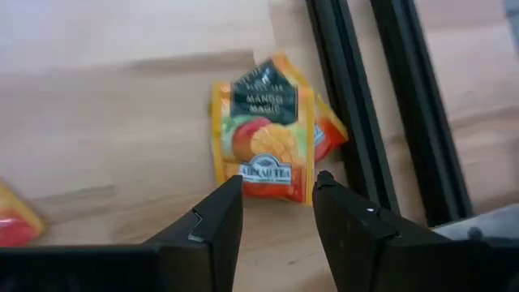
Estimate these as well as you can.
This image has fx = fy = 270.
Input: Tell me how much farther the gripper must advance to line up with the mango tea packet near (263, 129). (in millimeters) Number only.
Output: 73
